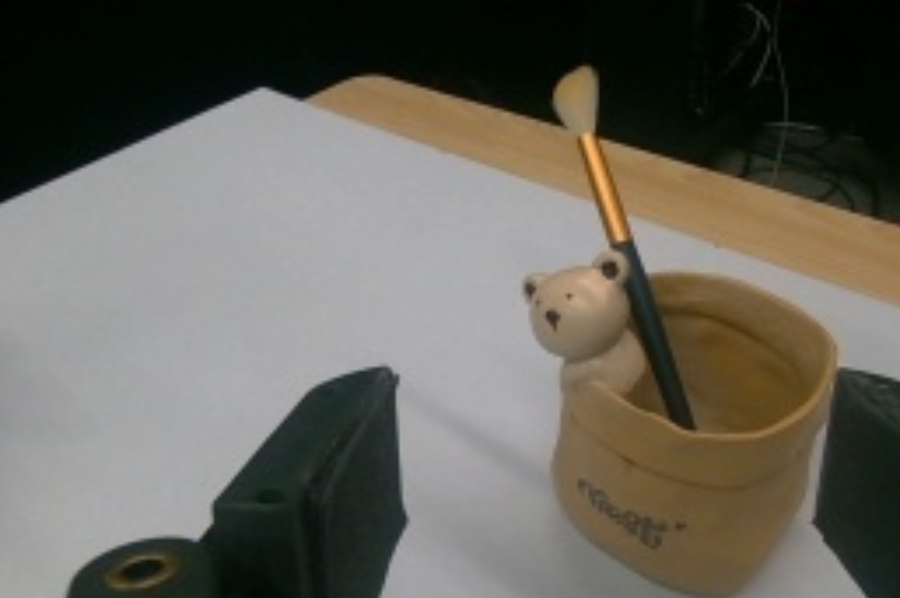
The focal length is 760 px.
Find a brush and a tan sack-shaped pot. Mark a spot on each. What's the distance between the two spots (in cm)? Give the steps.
Brush: at (576, 99), depth: about 23.2 cm
Tan sack-shaped pot: at (684, 498), depth: about 21.0 cm
Difference across the image: about 12.2 cm
Depth difference = 23.2 - 21.0 = 2.2 cm
Distance = sqrt(difference across the image^2 + depth difference^2) = sqrt(12.2^2 + 2.2^2) = 12.4 cm
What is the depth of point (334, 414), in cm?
8.8
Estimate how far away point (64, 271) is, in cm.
41.9
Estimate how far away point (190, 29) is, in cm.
76.9
